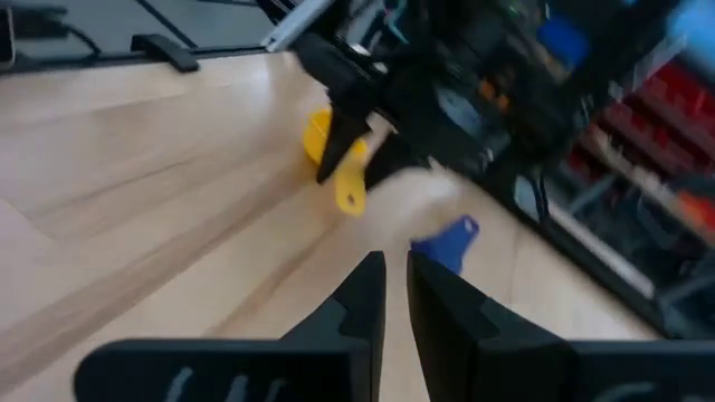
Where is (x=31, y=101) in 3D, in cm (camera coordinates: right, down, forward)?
(-22.3, -7.0, 24.4)

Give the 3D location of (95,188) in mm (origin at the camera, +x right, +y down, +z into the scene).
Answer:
(-165, -10, 225)

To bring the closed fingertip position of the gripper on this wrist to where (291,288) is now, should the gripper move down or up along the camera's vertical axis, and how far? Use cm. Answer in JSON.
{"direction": "down", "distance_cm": 4.0}

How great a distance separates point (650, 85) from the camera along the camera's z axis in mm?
3112

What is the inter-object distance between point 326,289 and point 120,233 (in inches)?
5.40

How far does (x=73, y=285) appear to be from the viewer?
182mm

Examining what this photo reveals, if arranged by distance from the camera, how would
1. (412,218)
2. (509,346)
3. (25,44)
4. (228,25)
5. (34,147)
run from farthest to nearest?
(228,25) → (412,218) → (25,44) → (34,147) → (509,346)

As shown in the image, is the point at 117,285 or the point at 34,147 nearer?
the point at 117,285

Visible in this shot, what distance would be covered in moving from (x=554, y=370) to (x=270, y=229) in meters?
0.256

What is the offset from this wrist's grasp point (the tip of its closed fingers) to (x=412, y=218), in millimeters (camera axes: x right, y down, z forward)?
(49, -3, 284)

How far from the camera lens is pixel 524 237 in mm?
508

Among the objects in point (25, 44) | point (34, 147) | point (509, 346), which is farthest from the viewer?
point (25, 44)

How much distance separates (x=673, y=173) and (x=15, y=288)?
4.169 meters

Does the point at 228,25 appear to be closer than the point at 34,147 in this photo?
No

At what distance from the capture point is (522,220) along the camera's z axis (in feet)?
1.760

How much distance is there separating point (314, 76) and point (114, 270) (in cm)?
16.6

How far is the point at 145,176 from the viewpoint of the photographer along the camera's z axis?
0.250 metres

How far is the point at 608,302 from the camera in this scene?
507 millimetres

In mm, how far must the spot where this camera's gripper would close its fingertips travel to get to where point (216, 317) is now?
145

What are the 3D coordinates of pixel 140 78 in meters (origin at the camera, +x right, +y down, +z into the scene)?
(-0.195, -0.112, 0.320)

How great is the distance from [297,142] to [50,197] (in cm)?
21.6

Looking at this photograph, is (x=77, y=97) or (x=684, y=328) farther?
(x=684, y=328)

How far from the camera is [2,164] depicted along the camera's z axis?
20.6 centimetres

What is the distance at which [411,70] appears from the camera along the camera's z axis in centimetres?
25.8

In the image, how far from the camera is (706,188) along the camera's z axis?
2.801 meters

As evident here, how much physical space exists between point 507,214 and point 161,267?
18.36 inches

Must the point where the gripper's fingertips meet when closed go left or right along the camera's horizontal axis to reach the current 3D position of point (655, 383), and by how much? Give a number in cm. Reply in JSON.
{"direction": "right", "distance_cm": 1.9}
